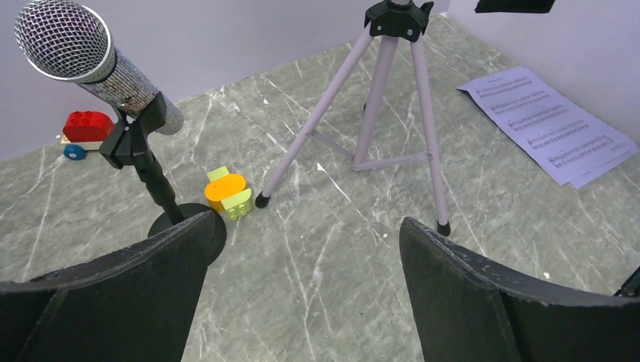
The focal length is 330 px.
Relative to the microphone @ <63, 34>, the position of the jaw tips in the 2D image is lower.
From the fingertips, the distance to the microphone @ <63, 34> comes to 19.4 centimetres.
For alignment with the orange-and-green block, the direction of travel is left.
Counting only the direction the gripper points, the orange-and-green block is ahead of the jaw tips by 21.4 centimetres.
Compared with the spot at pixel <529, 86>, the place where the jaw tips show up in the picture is lower.
